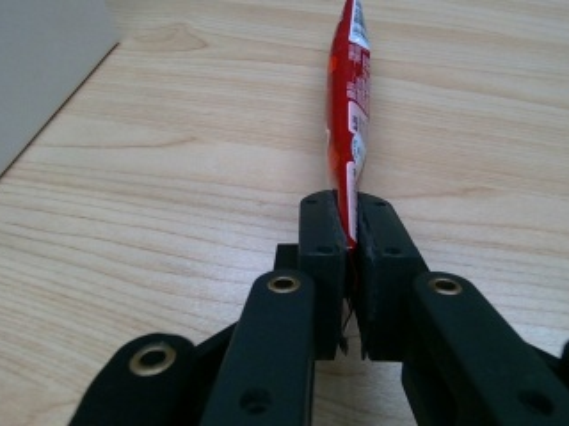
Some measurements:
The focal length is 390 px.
Checking the surface at (479, 162) against the red sachet near (347, 98), the one with less depth is the red sachet near (347, 98).
Checking the surface at (127, 277) against the surface at (418, 116), the one with less depth is the surface at (127, 277).
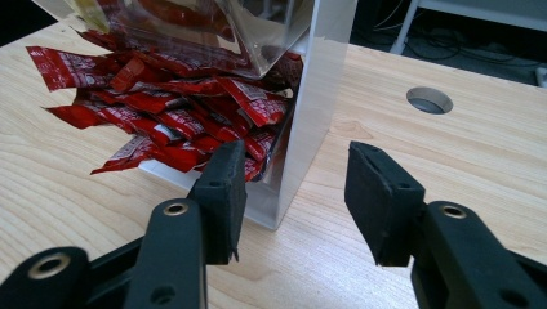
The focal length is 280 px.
Checking the red packets near (174, 113) against the surface at (475, 229), the one with less depth is the surface at (475, 229).
Checking the surface at (480, 79) against the surface at (85, 63), the one with less depth is the surface at (85, 63).
